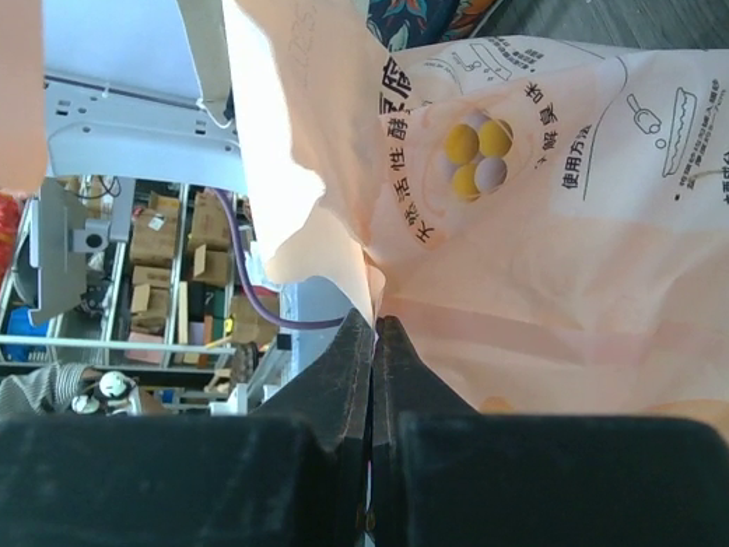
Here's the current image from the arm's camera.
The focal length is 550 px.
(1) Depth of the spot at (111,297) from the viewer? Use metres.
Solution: 3.75 m.
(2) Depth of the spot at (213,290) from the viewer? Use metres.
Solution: 3.91 m.
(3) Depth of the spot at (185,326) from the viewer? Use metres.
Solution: 3.73 m.
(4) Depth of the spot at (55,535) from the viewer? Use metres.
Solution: 0.03 m.
